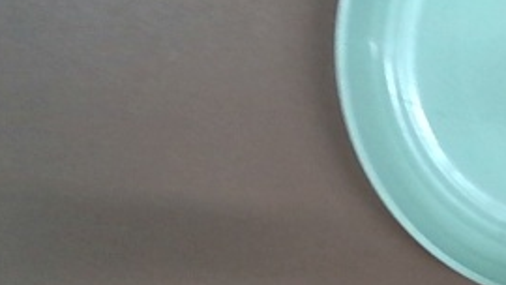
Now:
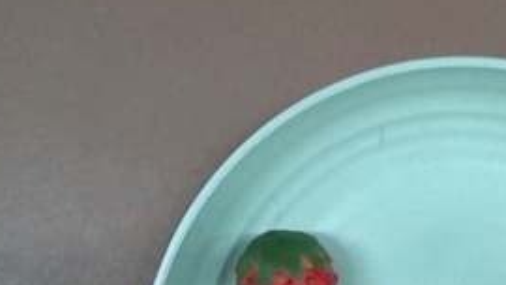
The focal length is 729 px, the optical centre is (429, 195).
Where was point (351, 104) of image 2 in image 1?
out of view
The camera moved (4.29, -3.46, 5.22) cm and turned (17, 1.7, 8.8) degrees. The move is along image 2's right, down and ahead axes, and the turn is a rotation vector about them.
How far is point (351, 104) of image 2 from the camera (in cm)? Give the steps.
Match in image 1: out of view, so can't triangulate
Estimated depth ≈ 23.1 cm
